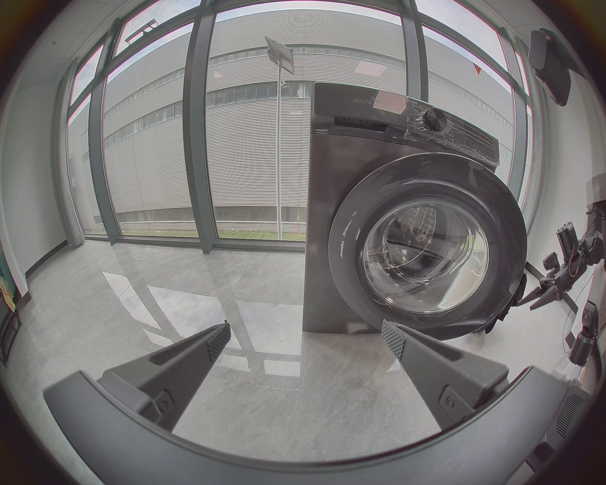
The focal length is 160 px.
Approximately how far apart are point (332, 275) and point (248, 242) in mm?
971

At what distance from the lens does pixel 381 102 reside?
265 millimetres

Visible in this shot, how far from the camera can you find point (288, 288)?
0.899 meters

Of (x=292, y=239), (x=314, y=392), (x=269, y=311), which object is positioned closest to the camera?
(x=314, y=392)

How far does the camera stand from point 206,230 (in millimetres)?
1158

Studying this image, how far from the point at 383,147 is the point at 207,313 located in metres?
0.945

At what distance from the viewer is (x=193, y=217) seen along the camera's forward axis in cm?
119.0

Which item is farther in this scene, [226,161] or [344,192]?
[226,161]

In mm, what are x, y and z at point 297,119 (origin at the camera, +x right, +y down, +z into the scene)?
(-30, -770, 885)

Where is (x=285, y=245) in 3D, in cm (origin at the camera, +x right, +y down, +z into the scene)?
(-13.1, 2.3, 125.0)

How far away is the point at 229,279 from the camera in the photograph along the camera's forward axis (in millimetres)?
939

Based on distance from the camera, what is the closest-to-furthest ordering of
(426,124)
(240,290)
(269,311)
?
(426,124)
(269,311)
(240,290)

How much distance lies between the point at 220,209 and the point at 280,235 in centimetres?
52.4

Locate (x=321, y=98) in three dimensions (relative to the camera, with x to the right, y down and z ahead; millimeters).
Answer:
(40, -302, 276)

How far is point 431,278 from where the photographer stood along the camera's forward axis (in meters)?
0.480

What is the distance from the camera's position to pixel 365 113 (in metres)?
0.279

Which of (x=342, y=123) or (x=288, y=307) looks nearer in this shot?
(x=342, y=123)

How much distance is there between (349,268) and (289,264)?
71.1 centimetres

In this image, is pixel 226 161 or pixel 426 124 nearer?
pixel 426 124

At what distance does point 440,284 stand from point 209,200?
1.467 metres

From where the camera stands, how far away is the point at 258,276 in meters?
0.985

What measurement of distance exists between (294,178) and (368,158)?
801 mm

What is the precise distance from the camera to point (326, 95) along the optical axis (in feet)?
0.891
